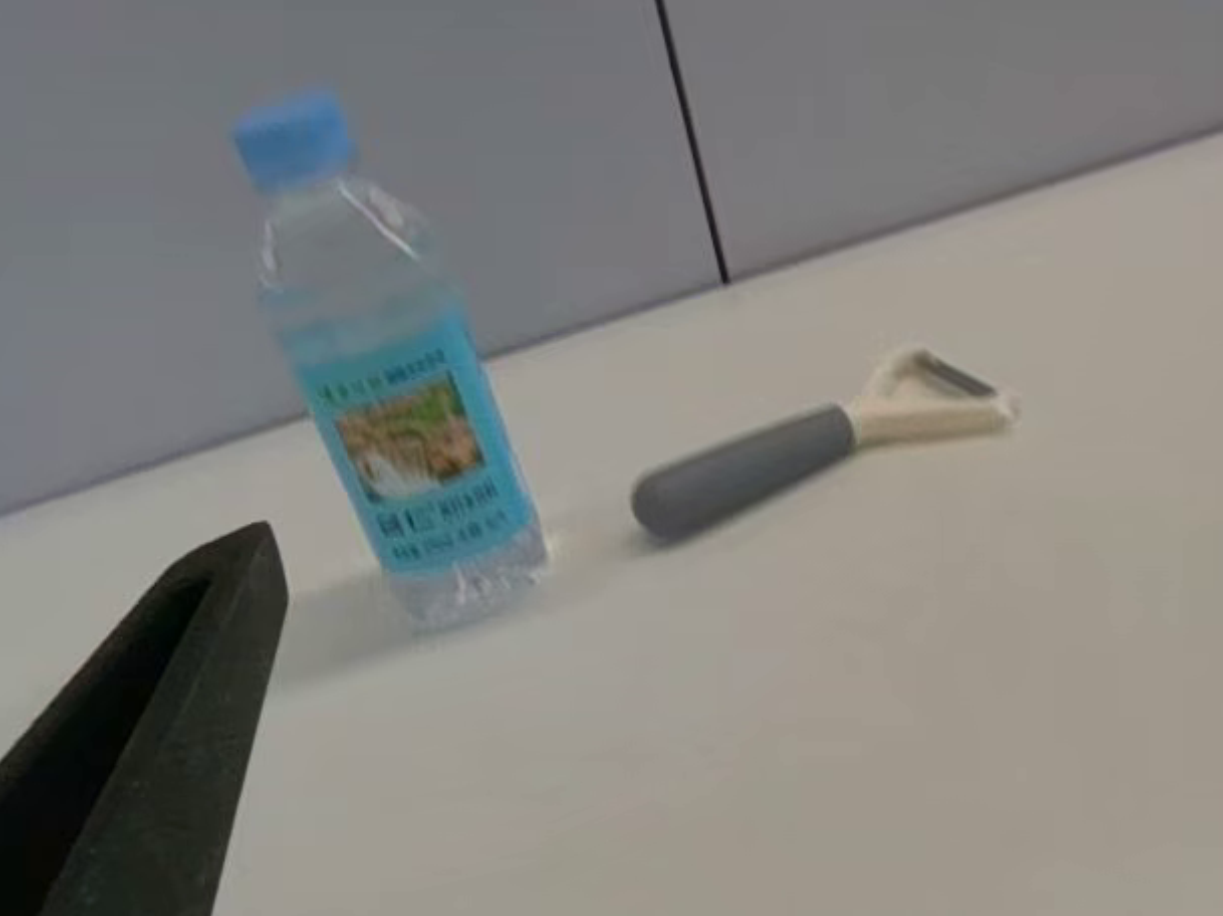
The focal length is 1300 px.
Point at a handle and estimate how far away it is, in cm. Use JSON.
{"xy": [717, 481], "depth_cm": 45.9}
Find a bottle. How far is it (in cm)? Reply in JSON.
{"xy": [360, 300], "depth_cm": 38.7}
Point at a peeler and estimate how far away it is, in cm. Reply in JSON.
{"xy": [922, 400], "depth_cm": 49.6}
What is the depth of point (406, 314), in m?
0.393
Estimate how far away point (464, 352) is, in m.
0.414
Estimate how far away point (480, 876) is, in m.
0.358
